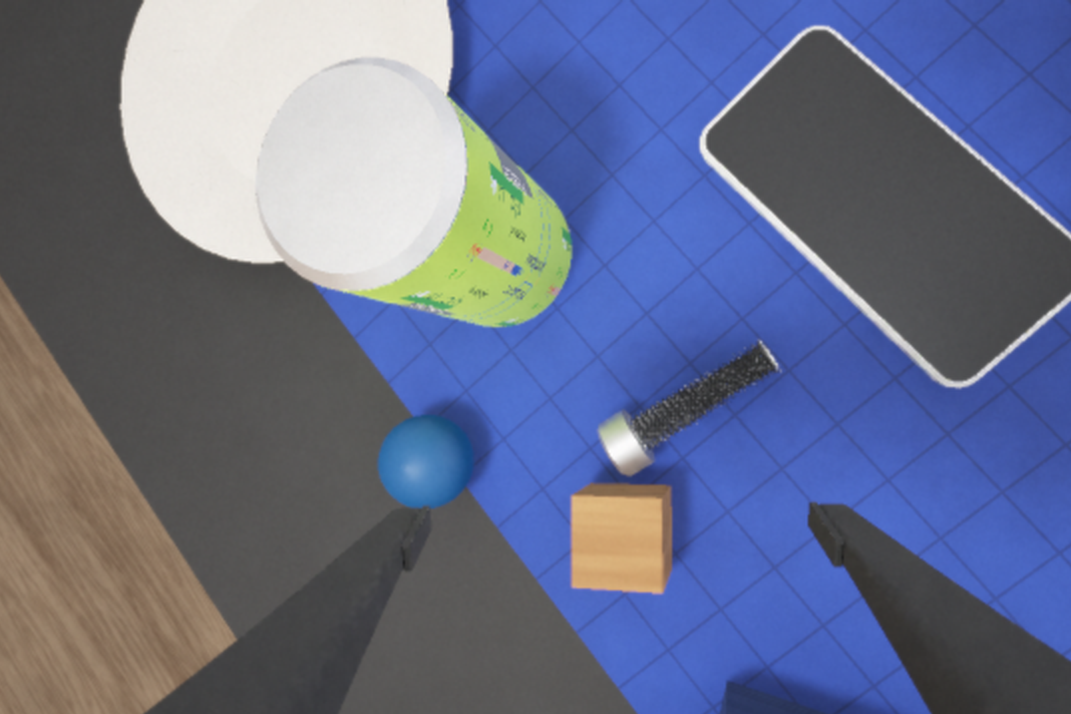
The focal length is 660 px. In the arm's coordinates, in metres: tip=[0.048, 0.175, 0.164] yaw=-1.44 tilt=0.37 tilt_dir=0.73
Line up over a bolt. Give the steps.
Bolt: pixel (679, 409)
Where the gripper would land: (671, 459)
Gap right in the picture ≈ 0.006 m
Gap up in the picture ≈ 0.021 m
Picture right, in the arm's axes = (cos(yaw), sin(yaw)) = (cos(-1.44), sin(-1.44)) = (0.130, -0.991)
Picture up, in the arm's axes = (-sin(yaw), cos(yaw)) = (0.991, 0.130)
Move = gap right · picture right + gap up · picture up = 0.006 · (0.130, -0.991) + 0.021 · (0.991, 0.130) = (0.022, -0.003) m
New position = tip + move = (0.048, 0.175) + (0.022, -0.003) = (0.070, 0.172) m
Length of the move = √(0.022² + (-0.003)²) = 0.022 m
Lined up before moving (within 0.02 m)? 0.022 ≥ 0.02, so no
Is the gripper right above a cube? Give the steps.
Cube: pixel (621, 537)
Where the gripper would land: (671, 459)
Gap right in the picture ≈ -0.015 m
Gap up in the picture ≈ -0.025 m
Picture right, in the arm's axes = (cos(yaw), sin(yaw)) = (cos(-1.44), sin(-1.44)) = (0.130, -0.991)
Picture up, in the arm's axes = (-sin(yaw), cos(yaw)) = (0.991, 0.130)
Move = gap right · picture right + gap up · picture up = -0.015 · (0.130, -0.991) + (-0.025) · (0.991, 0.130) = (-0.027, 0.012) m
New position = tip + move = (0.048, 0.175) + (-0.027, 0.012) = (0.021, 0.187) m
Length of the move = √((-0.027)² + 0.012²) = 0.030 m
Lined up (within 0.02 m)? 0.030 ≥ 0.02, so no
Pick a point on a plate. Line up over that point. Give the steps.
Plate: pixel (232, 90)
Where the gripper would land: (671, 459)
Gap right in the picture ≈ -0.216 m
Gap up in the picture ≈ 0.184 m
Picture right, in the arm's axes = (cos(yaw), sin(yaw)) = (cos(-1.44), sin(-1.44)) = (0.130, -0.991)
Picture up, in the arm's axes = (-sin(yaw), cos(yaw)) = (0.991, 0.130)
Move = gap right · picture right + gap up · picture up = -0.216 · (0.130, -0.991) + 0.184 · (0.991, 0.130) = (0.154, 0.238) m
New position = tip + move = (0.048, 0.175) + (0.154, 0.238) = (0.202, 0.413) m
Length of the move = √(0.154² + 0.238²) = 0.283 m
Lined up before moving (within 0.02 m)? 0.283 ≥ 0.02, so no
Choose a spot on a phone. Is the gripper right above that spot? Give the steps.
Phone: pixel (894, 208)
Where the gripper would land: (671, 459)
Gap right in the picture ≈ 0.089 m
Gap up in the picture ≈ 0.098 m
Picture right, in the arm's axes = (cos(yaw), sin(yaw)) = (cos(-1.44), sin(-1.44)) = (0.130, -0.991)
Picture up, in the arm's axes = (-sin(yaw), cos(yaw)) = (0.991, 0.130)
Move = gap right · picture right + gap up · picture up = 0.089 · (0.130, -0.991) + 0.098 · (0.991, 0.130) = (0.109, -0.075) m
New position = tip + move = (0.048, 0.175) + (0.109, -0.075) = (0.157, 0.100) m
Length of the move = √(0.109² + (-0.075)²) = 0.132 m
Lined up (within 0.02 m)? 0.132 ≥ 0.02, so no
